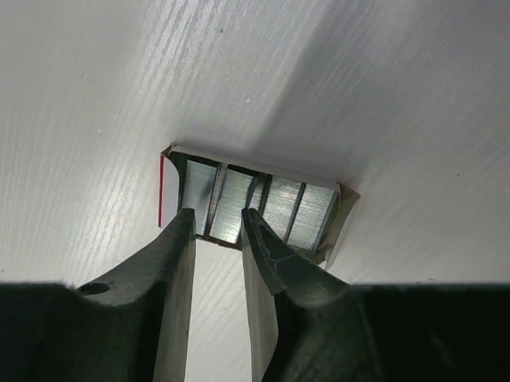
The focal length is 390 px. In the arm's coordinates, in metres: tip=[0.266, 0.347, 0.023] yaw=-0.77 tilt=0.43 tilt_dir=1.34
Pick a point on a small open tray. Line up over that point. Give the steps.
Small open tray: pixel (165, 190)
Going straight down, the gripper lands at: (221, 204)
Offset right in the picture ≈ -0.025 m
Offset up in the picture ≈ 0.003 m
Picture right, in the arm's axes = (cos(yaw), sin(yaw)) = (cos(-0.77), sin(-0.77)) = (0.718, -0.696)
Picture up, in the arm's axes = (-sin(yaw), cos(yaw)) = (0.696, 0.718)
Move = offset right × picture right + offset up × picture up = -0.025 × (0.718, -0.696) + 0.003 × (0.696, 0.718) = (-0.016, 0.020) m
Target = tip + move = (0.266, 0.347) + (-0.016, 0.020) = (0.250, 0.367) m
Length of the move = √((-0.016)² + 0.020²) = 0.026 m
Lined up to begin with (within 0.02 m)? 0.026 ≥ 0.02, so no
